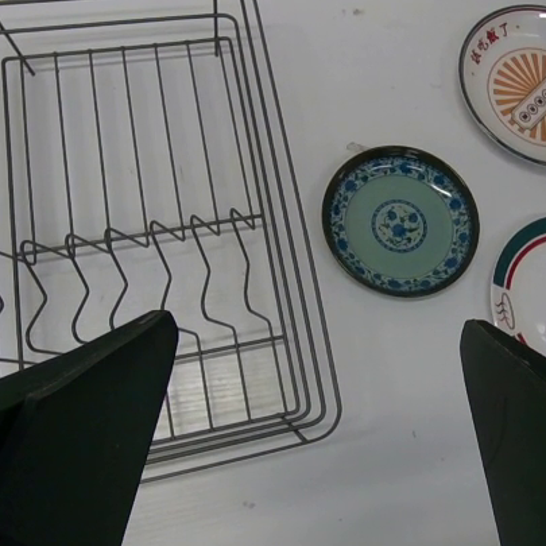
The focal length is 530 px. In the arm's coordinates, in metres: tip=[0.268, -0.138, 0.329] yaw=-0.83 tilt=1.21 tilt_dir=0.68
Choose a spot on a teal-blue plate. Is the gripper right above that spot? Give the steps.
Teal-blue plate: at (401, 227)
Spot straight below the gripper: (271, 403)
Gap right in the image: about 0.115 m
Gap up in the image: about 0.166 m
Image right, in the arm's axes = (cos(yaw), sin(yaw)) = (cos(-0.83), sin(-0.83)) = (0.675, -0.738)
Image up, in the arm's axes = (-sin(yaw), cos(yaw)) = (0.738, 0.675)
Move = gap right * image right + gap up * image up = 0.115 * (0.675, -0.738) + 0.166 * (0.738, 0.675) = (0.200, 0.027) m
Goal = tip + move = (0.268, -0.138) + (0.200, 0.027) = (0.468, -0.111) m
Length of the move = sqrt(0.200^2 + 0.027^2) = 0.202 m
Lined up (within 0.02 m)? 0.202 >= 0.02, so no
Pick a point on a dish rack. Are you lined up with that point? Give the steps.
Dish rack: at (108, 174)
Spot straight below the gripper: (271, 403)
Gap right in the image: about -0.159 m
Gap up in the image: about 0.200 m
Image right, in the arm's axes = (cos(yaw), sin(yaw)) = (cos(-0.83), sin(-0.83)) = (0.675, -0.738)
Image up, in the arm's axes = (-sin(yaw), cos(yaw)) = (0.738, 0.675)
Move = gap right * image right + gap up * image up = -0.159 * (0.675, -0.738) + 0.200 * (0.738, 0.675) = (0.040, 0.252) m
Goal = tip + move = (0.268, -0.138) + (0.040, 0.252) = (0.308, 0.114) m
Length of the move = sqrt(0.040^2 + 0.252^2) = 0.255 m
Lined up (within 0.02 m)? 0.255 >= 0.02, so no
